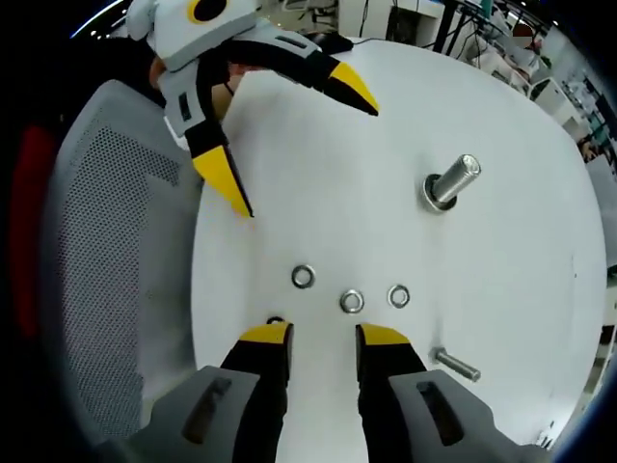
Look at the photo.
- Where along the depth axis is the spot at [342, 409], counting from the camera?
- 12.8 centimetres
- 6.5 centimetres — is the spot at [204, 323] closer than that to the camera? Reply YES or NO.
- NO
- How far into the scene is the spot at [255, 314], counting from the camera?
- 15.3 centimetres
- Camera-to-spot at [347, 347] range?
- 14.2 centimetres
- What is the depth value of the spot at [312, 357]?
- 14.2 centimetres
